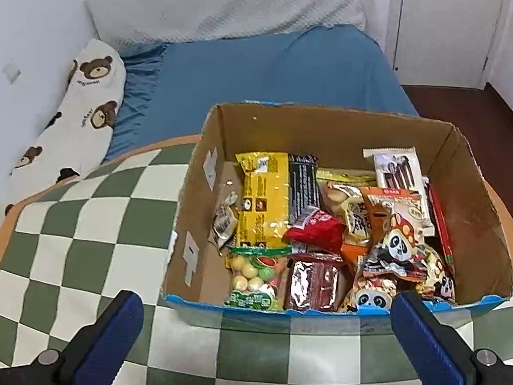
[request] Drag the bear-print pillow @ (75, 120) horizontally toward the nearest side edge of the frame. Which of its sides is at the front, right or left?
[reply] left
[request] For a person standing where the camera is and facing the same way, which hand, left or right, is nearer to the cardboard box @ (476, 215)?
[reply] right
